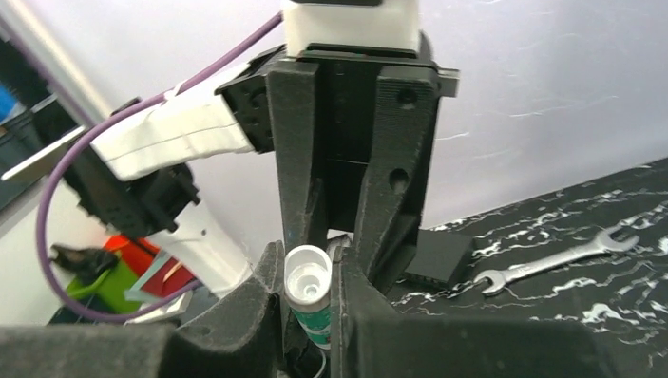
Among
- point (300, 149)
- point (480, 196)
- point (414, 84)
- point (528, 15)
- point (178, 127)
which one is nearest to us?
point (414, 84)

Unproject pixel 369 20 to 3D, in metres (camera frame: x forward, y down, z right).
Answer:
(0.174, -0.070, 0.015)

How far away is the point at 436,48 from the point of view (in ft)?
2.12

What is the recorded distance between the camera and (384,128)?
6.64 inches

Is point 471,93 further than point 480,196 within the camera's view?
No

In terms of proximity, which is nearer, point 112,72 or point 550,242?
point 550,242

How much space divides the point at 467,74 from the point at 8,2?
0.73 metres

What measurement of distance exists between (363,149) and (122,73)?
670 mm

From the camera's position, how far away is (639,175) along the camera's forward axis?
25.64 inches

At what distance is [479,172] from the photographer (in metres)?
0.76

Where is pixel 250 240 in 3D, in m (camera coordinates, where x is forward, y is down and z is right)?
(0.901, 0.114, -0.183)

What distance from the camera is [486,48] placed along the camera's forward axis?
2.097 ft

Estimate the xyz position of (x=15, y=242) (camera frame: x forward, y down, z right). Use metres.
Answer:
(2.318, 0.307, -1.815)

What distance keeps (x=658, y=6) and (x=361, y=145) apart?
643 millimetres

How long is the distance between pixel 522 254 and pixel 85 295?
245.5cm

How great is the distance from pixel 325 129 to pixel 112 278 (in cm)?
263.0

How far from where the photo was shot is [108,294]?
2363mm

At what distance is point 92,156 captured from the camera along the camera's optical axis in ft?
1.32

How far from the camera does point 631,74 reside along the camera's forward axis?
0.64 m

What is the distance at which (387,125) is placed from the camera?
16.8cm

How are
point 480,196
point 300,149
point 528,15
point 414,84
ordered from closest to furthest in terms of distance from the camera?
point 414,84 < point 300,149 < point 528,15 < point 480,196

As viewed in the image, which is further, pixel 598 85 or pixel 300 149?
pixel 598 85

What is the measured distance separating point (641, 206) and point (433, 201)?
1.077 feet
